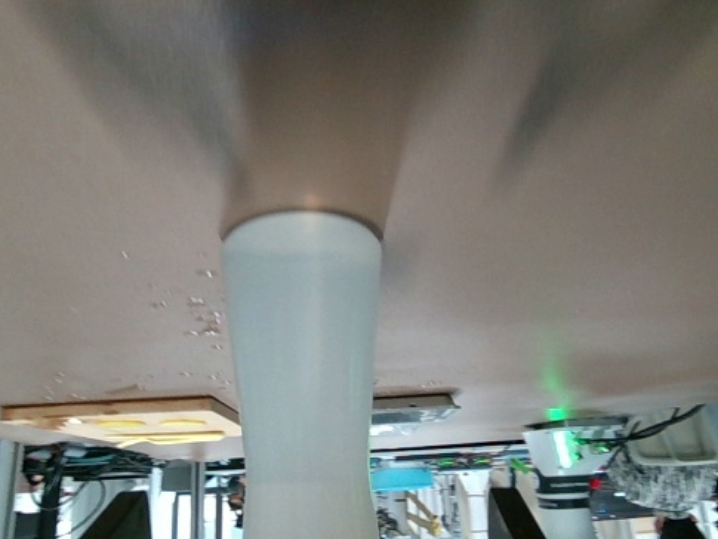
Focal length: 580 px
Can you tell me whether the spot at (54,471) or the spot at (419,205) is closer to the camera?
The closer one is the spot at (419,205).
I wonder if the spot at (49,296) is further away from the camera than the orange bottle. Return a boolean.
I don't see any orange bottle in this image.
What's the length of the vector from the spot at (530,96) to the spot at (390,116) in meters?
The distance is about 0.042 m.
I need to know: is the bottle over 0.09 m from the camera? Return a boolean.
True
